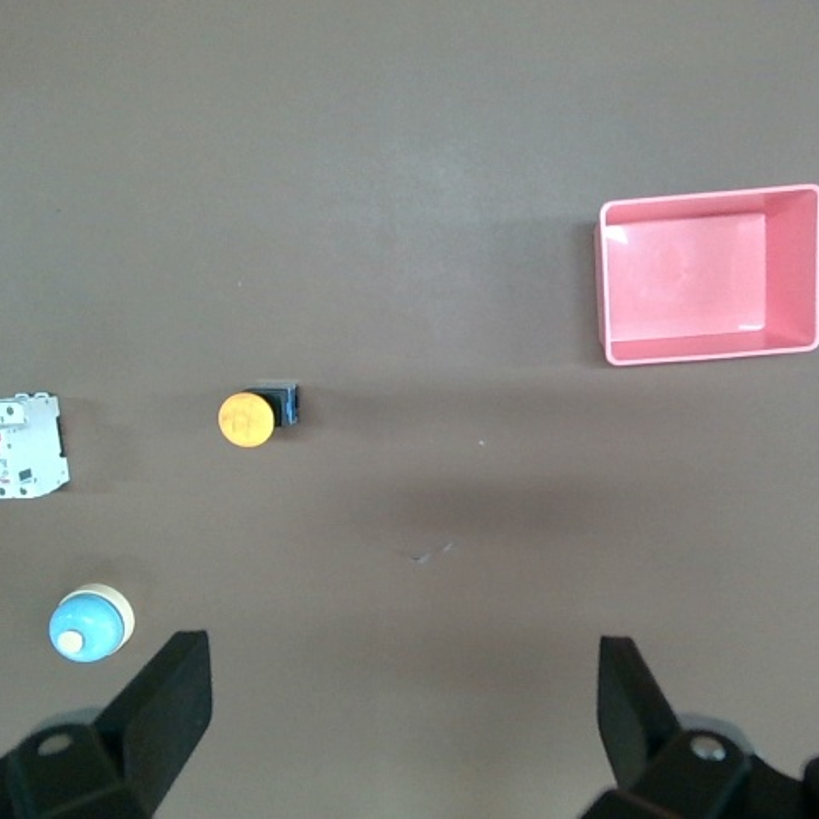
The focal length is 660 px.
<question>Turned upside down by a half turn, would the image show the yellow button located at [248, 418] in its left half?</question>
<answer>no</answer>
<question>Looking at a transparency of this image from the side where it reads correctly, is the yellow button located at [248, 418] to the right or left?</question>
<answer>left</answer>
